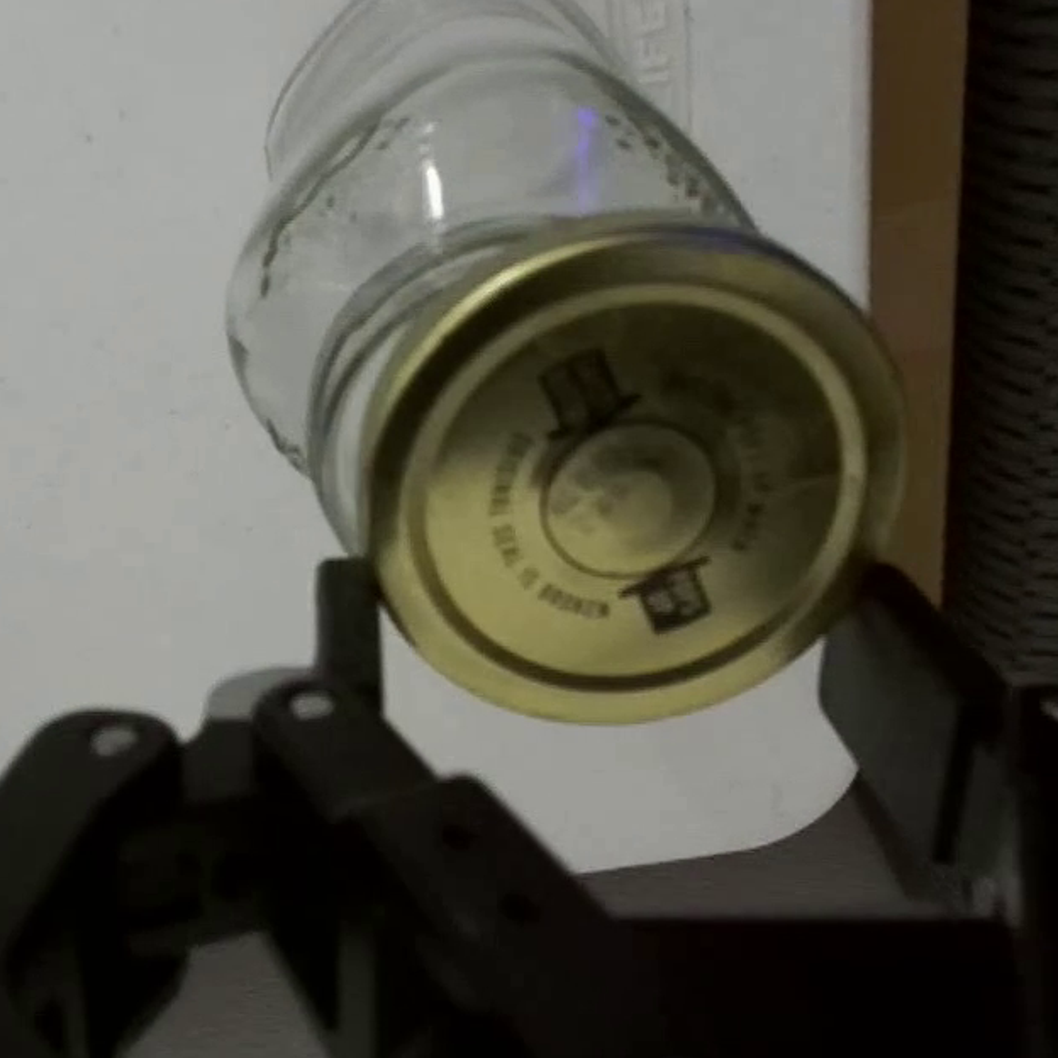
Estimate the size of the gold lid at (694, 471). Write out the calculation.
Physical size ≈ 6.4 cm
Opposite edges: (368, 471), (901, 471)
Apparent size = 901 - 368 = 533 px
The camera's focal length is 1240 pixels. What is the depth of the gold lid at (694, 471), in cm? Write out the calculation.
Distance = focal length × physical size / apparent size = 1240 × 6.4 / 533 = 14.9 cm
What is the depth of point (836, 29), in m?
0.310
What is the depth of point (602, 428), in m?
0.147
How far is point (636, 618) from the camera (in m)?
0.156
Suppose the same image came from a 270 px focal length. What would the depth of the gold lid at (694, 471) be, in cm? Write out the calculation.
Distance = focal length × physical size / apparent size = 270 × 6.4 / 533 = 3.2 cm
